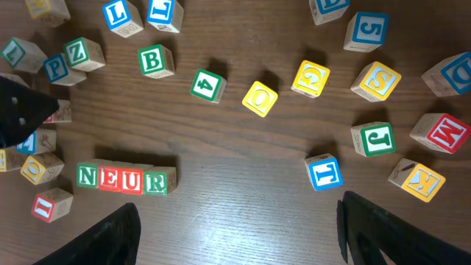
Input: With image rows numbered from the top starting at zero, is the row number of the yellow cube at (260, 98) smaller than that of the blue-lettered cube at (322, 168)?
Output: yes
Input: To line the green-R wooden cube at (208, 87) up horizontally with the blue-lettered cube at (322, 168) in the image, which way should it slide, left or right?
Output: right
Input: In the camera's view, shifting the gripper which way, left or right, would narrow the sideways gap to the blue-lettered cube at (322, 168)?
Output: right
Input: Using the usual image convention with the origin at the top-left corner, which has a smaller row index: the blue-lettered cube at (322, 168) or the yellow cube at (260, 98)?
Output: the yellow cube
